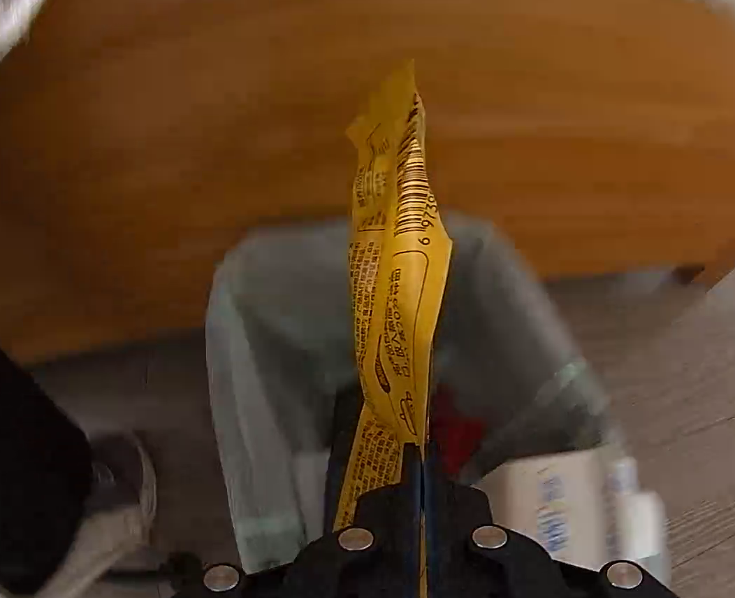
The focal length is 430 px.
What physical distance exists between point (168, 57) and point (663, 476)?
1.743 ft

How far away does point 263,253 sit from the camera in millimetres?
258

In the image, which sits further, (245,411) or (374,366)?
(245,411)

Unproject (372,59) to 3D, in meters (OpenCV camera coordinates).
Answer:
(-0.001, -0.114, 0.183)

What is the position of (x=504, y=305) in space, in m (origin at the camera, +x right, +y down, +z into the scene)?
(0.086, 0.004, 0.262)

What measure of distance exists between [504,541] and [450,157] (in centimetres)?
22.1

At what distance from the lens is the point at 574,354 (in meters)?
0.22

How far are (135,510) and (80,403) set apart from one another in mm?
177

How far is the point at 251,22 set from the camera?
0.511 feet

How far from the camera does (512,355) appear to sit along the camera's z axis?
0.26m

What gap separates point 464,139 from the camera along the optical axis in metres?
0.23

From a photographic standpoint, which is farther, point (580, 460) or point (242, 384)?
point (242, 384)

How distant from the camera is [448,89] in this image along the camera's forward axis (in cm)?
20.1

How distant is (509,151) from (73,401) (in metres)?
0.51

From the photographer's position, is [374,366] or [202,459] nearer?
[374,366]

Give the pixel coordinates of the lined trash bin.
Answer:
[258,328]

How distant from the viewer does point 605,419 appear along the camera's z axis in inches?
7.74

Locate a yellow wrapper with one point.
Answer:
[402,272]

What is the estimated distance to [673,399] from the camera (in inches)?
15.21
